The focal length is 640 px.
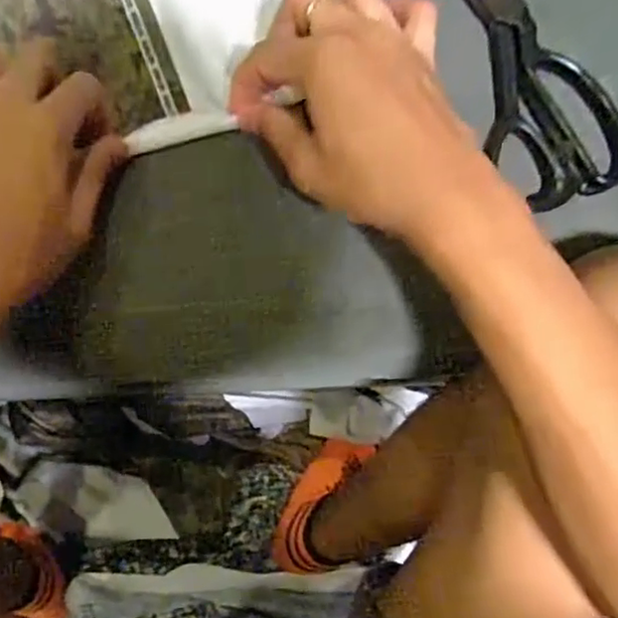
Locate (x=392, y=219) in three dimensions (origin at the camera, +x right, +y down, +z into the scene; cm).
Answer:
(3.3, -3.5, 29.2)

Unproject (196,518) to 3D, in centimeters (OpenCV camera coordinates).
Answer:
(-11.4, 21.4, 61.2)

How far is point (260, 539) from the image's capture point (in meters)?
0.627

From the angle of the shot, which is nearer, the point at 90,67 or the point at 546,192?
the point at 90,67

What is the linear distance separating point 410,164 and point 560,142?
6.01 inches

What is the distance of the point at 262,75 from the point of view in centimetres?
32.6

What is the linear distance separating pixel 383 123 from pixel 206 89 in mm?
118

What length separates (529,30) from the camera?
40.2cm

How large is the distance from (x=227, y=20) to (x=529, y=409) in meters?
0.254

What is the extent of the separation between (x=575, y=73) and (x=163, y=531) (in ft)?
1.587

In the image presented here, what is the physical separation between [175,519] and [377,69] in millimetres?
465

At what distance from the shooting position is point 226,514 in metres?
0.628

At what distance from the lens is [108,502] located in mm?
586

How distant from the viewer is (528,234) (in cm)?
28.3

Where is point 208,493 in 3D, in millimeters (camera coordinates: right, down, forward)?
(-104, 192, 629)

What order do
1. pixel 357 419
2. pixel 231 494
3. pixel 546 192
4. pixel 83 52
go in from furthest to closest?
pixel 357 419 → pixel 231 494 → pixel 546 192 → pixel 83 52

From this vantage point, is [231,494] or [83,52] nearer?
[83,52]

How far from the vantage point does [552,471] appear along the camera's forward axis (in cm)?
28.5

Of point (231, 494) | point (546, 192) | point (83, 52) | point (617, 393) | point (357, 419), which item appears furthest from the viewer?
point (357, 419)

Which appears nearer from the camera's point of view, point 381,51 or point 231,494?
point 381,51

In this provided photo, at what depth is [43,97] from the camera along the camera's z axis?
0.289m

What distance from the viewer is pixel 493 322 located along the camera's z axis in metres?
0.285
